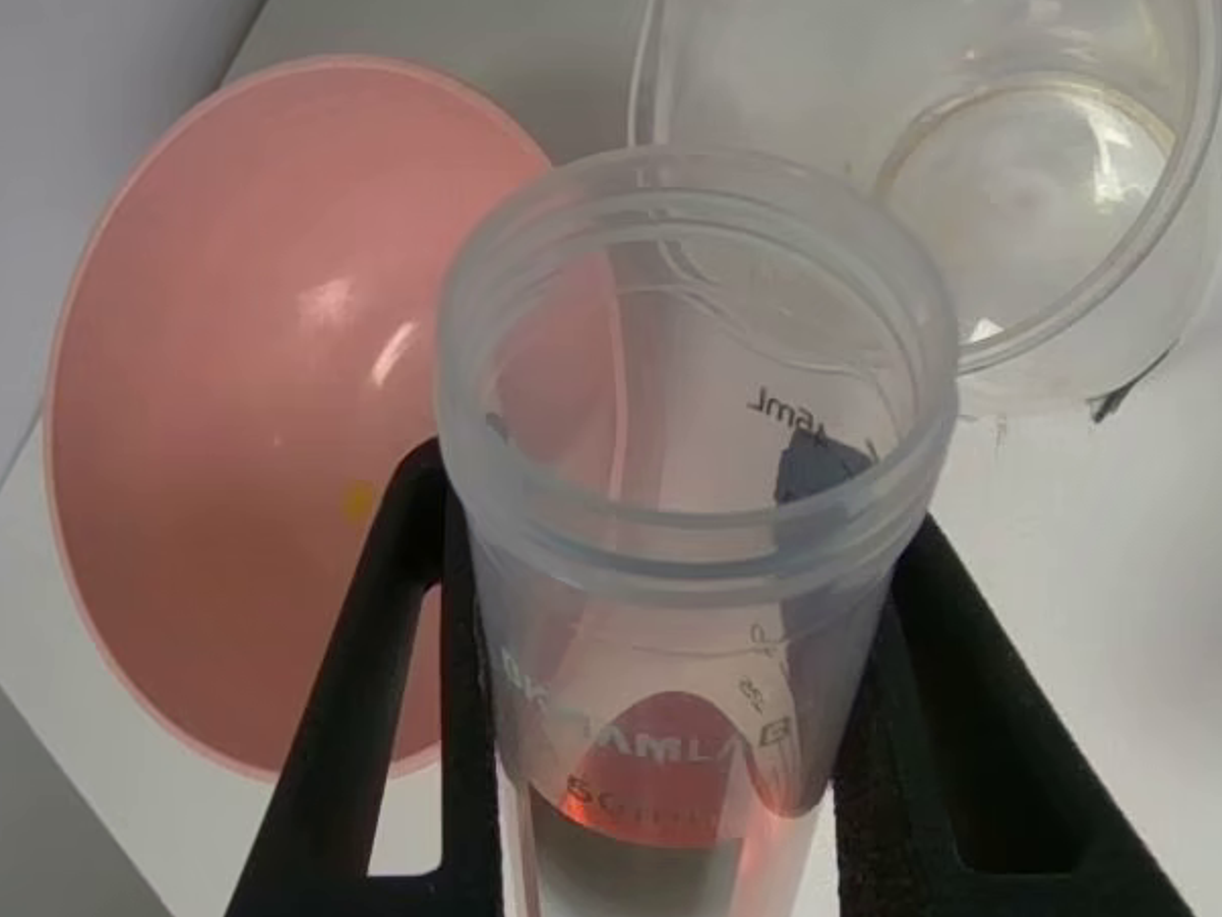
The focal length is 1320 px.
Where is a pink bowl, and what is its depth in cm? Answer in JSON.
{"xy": [238, 393], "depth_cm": 32.9}
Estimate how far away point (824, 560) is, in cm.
8.9
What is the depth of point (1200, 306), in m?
0.26
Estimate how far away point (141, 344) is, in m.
0.32
